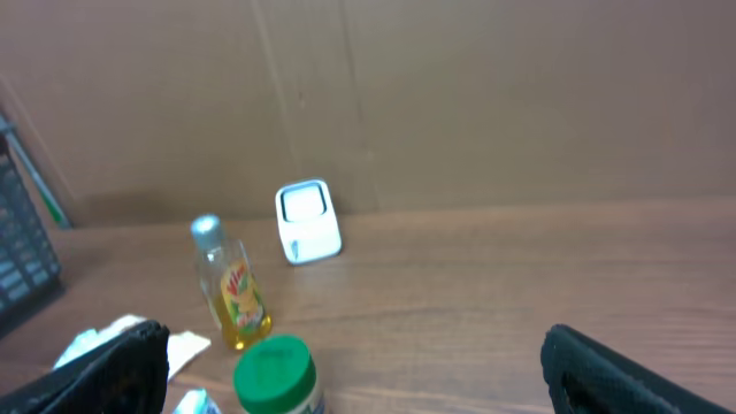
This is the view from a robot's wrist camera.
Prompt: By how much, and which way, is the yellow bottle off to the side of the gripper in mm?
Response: 150 left

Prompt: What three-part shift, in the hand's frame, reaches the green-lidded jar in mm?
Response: 72 left, 180 down, 144 forward

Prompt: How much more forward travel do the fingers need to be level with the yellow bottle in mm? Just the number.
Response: 265

